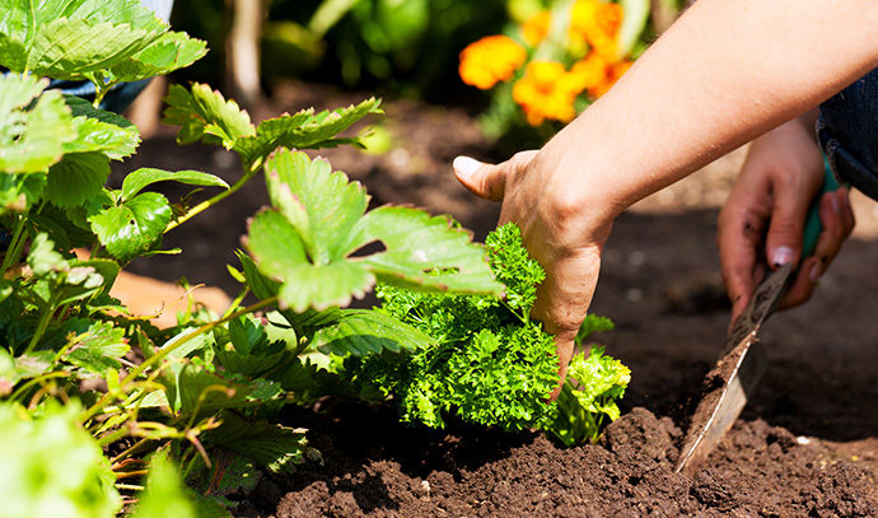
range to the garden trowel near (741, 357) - 32.1 in
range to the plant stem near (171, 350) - 23.2 in
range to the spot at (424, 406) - 28.0 in
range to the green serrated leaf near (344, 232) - 23.3 in
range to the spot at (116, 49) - 24.1 in
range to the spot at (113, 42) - 24.0 in
